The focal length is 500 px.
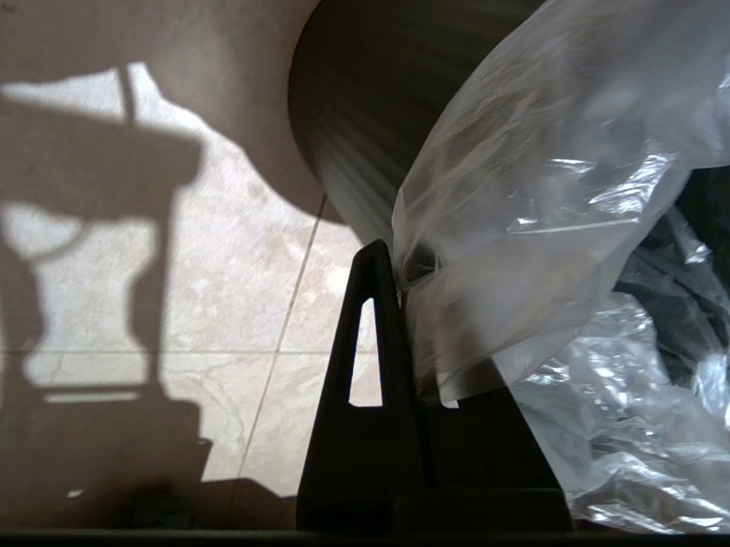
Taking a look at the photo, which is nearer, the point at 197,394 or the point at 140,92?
the point at 140,92

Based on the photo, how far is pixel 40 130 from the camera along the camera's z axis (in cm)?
32.7

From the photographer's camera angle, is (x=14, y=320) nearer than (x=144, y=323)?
Yes

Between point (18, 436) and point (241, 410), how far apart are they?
201 mm

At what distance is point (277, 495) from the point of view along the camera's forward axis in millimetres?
629

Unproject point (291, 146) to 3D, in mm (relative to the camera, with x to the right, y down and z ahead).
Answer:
(-61, -103, 409)

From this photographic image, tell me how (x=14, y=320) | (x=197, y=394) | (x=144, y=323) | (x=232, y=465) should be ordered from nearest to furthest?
(x=14, y=320)
(x=144, y=323)
(x=197, y=394)
(x=232, y=465)

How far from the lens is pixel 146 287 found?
1.358 ft

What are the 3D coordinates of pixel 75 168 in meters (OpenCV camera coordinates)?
(-0.205, -0.074, 0.348)

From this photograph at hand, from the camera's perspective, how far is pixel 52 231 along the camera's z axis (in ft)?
1.183

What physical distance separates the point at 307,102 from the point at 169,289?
19.8 centimetres

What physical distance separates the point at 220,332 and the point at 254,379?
0.249ft

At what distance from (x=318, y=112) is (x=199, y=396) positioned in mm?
312

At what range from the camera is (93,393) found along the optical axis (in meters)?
0.442

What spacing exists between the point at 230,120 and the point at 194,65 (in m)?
0.045

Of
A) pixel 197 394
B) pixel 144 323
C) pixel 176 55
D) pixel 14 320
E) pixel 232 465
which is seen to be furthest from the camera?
pixel 232 465

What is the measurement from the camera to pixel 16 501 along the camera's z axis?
0.464 m

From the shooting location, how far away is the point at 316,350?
0.532 metres

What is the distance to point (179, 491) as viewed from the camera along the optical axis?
55.1 centimetres

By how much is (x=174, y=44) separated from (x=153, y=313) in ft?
0.715

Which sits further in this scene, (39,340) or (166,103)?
(39,340)

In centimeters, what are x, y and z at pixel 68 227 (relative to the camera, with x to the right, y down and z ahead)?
(-22.1, -3.4, 36.4)

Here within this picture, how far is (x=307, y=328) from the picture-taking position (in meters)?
0.513
